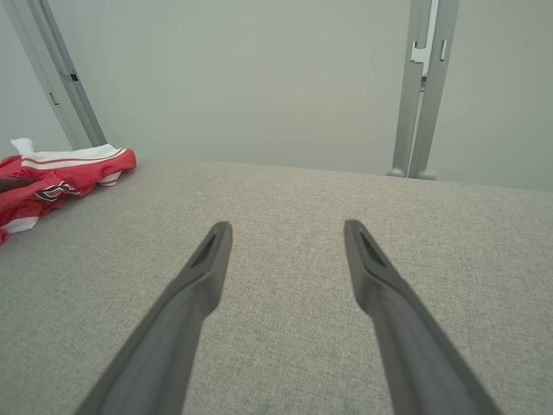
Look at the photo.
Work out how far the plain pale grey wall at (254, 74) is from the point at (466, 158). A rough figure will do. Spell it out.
Fifty-one centimetres.
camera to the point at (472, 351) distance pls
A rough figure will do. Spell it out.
Eighteen centimetres.
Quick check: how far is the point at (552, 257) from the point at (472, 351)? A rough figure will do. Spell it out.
Thirteen centimetres.
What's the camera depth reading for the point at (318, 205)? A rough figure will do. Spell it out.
Thirty-three centimetres.
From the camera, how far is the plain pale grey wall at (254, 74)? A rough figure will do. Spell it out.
Sixty-eight centimetres.
